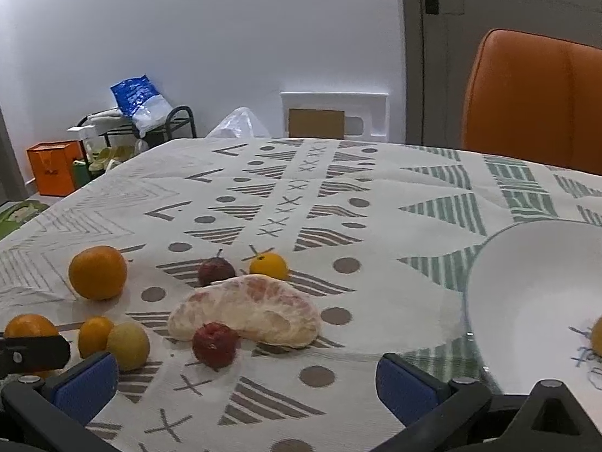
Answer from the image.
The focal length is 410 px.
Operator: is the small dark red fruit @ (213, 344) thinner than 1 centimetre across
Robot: No
